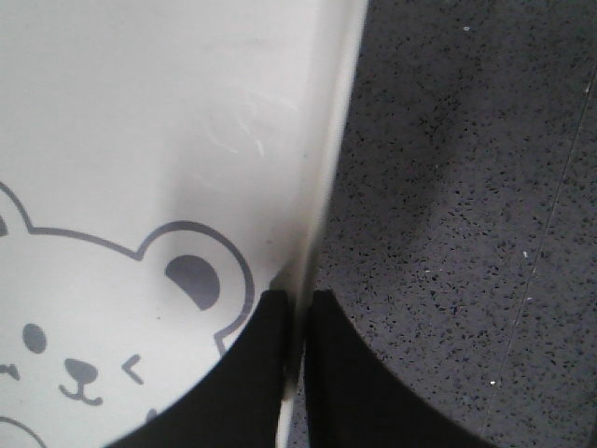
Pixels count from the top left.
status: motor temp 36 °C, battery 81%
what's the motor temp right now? the motor temp is 36 °C.
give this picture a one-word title bear
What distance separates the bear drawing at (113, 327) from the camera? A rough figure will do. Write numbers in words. Sixteen centimetres.
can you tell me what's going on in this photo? a smooth white item with a winking cartoon bear printed on it fills the left side, next to a dark speckled surface. two dark, blurry gripper tips come in from the bottom, right around the edge of the white item.
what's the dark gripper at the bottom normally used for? it's used for grabbing and holding things.
